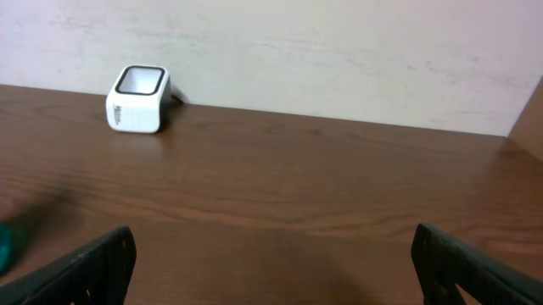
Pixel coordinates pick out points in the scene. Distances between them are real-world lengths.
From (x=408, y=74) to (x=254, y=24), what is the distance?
0.326 meters

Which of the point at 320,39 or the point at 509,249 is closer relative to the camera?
the point at 509,249

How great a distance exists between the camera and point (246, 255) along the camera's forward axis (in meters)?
0.284

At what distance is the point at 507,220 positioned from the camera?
370 millimetres

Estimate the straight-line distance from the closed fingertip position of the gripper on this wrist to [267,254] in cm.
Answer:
20.5

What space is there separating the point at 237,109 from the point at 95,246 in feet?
1.767

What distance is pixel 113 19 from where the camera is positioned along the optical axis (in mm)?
524

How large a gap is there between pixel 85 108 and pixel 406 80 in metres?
0.647

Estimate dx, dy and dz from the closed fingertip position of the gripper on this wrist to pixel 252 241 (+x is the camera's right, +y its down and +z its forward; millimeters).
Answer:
(-18, 63, 205)

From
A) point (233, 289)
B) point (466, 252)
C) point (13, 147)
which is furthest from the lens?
point (13, 147)

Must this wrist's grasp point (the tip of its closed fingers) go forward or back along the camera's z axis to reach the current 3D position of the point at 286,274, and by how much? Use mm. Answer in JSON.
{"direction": "forward", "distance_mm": 173}

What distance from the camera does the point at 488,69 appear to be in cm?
54.9

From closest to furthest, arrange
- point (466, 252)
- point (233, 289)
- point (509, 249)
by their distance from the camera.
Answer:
1. point (466, 252)
2. point (233, 289)
3. point (509, 249)

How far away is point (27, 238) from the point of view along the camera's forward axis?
276 mm

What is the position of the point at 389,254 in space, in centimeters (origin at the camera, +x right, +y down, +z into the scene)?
(13.2, 11.4, 30.1)

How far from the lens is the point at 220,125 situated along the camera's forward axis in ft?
1.729

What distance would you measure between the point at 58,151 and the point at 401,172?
535 millimetres

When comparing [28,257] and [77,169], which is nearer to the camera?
[28,257]

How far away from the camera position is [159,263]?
0.265m

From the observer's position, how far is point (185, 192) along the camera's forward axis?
1.170 ft

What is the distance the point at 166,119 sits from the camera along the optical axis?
0.531 metres

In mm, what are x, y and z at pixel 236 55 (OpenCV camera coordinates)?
(-66, -192, 550)

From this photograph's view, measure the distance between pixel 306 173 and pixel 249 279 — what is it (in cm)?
19.8

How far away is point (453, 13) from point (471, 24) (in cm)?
4.2

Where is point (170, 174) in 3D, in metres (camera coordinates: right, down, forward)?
(-0.138, 0.032, 0.387)

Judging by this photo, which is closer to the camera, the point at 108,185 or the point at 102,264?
the point at 102,264

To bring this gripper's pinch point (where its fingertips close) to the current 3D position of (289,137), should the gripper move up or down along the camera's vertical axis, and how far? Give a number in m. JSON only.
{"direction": "up", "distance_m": 0.060}
